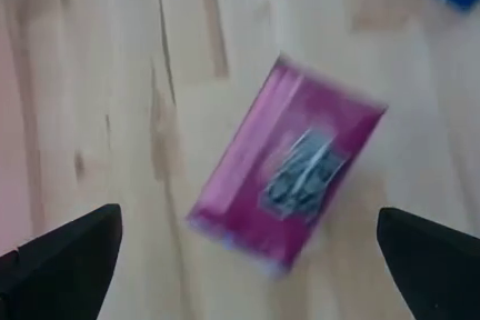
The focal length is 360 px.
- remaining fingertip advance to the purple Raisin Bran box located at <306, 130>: 2.3cm
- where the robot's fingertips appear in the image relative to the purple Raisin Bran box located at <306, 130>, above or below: below
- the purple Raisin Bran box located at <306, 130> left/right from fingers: 2.0cm to the right
